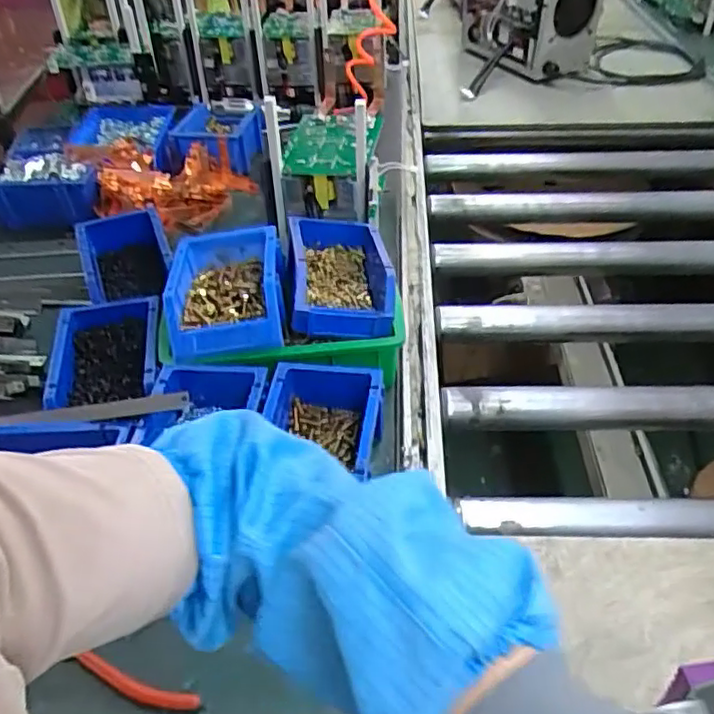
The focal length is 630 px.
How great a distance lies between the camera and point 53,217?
89.7cm

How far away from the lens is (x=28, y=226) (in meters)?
0.91

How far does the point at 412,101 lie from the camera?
4.206 ft

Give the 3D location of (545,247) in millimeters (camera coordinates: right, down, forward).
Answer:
(276, -161, 918)

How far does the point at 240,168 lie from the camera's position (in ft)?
3.57

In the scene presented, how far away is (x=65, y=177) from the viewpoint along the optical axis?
890 mm

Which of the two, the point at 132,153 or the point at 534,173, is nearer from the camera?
the point at 132,153

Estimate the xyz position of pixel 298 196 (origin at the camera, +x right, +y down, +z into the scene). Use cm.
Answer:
(-7.3, -20.0, 78.6)

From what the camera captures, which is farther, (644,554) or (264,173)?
(264,173)

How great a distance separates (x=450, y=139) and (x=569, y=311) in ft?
2.09

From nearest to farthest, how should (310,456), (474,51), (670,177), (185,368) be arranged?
(310,456) < (185,368) < (670,177) < (474,51)

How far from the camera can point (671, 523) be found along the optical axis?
580 mm

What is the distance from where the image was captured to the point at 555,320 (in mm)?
804

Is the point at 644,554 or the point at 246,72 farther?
the point at 246,72

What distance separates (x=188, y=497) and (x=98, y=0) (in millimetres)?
1366

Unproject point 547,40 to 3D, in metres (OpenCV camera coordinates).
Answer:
(0.406, -0.675, 1.331)

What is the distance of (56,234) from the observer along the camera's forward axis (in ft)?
2.94

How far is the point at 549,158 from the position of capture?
114.5cm

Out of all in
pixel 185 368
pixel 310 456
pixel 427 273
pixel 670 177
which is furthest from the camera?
pixel 670 177

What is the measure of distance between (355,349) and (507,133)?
0.85 metres

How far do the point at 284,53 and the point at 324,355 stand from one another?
898mm

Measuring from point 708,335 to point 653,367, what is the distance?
0.299ft

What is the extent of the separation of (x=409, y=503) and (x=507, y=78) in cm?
143.6
